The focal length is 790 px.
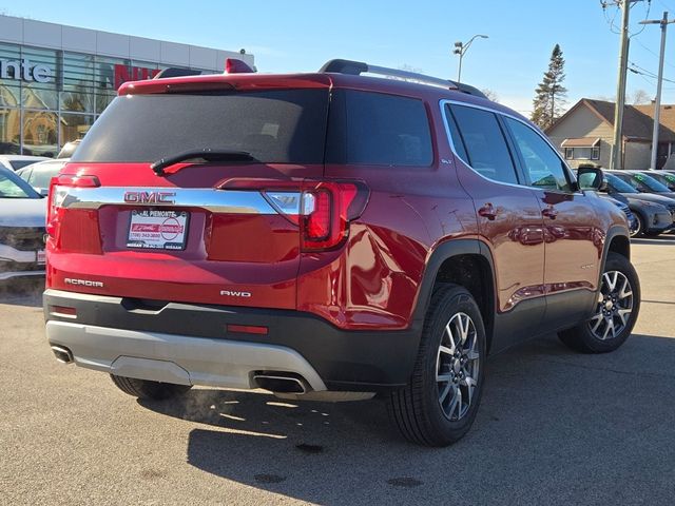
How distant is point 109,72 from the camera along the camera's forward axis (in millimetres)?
30469

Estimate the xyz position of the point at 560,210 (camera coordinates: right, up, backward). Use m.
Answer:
(1.57, 0.30, -5.58)

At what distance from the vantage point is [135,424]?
14.9 ft

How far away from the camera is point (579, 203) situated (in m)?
5.92

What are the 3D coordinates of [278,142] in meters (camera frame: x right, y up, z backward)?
(-0.27, 0.52, -3.71)

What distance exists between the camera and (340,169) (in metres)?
3.62

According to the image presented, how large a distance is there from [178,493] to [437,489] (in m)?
1.19

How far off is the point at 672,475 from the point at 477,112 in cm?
238

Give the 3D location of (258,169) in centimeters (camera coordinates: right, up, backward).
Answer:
(-36, 39, -364)

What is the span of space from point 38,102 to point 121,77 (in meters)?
3.16

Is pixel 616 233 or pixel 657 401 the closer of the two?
pixel 657 401

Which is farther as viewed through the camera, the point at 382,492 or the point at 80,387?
the point at 80,387

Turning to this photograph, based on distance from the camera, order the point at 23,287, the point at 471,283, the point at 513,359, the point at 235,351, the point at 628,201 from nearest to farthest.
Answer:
the point at 235,351 → the point at 471,283 → the point at 513,359 → the point at 23,287 → the point at 628,201

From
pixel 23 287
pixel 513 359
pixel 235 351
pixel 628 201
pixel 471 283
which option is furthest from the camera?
pixel 628 201

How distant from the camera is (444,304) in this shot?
4.12m

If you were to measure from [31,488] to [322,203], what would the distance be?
1.84 metres

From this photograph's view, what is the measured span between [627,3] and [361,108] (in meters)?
25.7

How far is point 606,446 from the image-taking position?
4.31 m

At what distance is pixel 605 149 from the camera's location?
6306 cm

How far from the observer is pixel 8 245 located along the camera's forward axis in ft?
27.3

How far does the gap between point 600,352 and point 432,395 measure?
3.12 meters

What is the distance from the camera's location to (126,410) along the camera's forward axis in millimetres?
4789

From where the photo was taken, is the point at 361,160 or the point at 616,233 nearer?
the point at 361,160
